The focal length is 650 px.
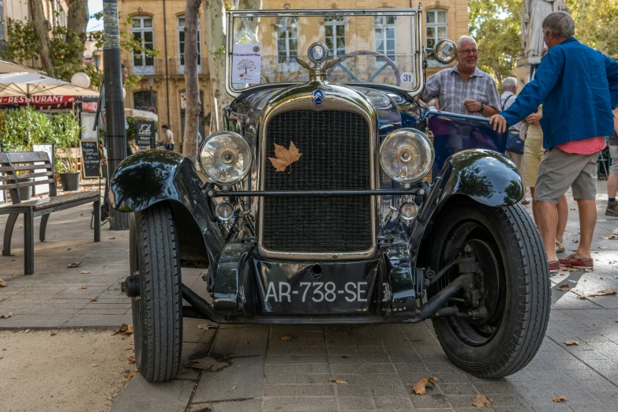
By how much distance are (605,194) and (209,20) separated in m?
9.74

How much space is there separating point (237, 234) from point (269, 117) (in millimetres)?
664

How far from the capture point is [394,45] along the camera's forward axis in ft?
15.3

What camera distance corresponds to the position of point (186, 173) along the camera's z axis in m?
3.35

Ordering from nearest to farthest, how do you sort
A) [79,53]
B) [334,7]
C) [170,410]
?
[170,410] → [334,7] → [79,53]

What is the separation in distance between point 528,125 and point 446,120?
10.4 ft

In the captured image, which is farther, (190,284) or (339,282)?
(190,284)

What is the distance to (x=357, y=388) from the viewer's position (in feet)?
10.4

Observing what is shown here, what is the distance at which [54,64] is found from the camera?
19594 mm

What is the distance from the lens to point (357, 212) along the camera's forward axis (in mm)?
3330

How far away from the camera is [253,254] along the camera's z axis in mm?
3295

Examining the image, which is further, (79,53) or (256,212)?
(79,53)

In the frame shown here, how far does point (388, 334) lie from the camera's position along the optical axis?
404cm

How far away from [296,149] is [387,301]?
89 cm

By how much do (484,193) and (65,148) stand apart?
1414 centimetres

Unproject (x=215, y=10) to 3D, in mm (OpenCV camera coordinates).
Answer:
(-2250, -4680, 15625)

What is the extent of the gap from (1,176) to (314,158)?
4519 mm

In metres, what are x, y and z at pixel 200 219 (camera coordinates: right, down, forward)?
(-0.56, 0.07, 3.35)

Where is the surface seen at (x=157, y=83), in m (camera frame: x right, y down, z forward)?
(-9.20, -7.45, 39.59)

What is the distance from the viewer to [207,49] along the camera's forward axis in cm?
1609

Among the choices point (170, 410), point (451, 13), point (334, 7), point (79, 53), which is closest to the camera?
point (170, 410)

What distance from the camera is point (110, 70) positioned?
27.2 feet

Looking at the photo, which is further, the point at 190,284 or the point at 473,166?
the point at 190,284
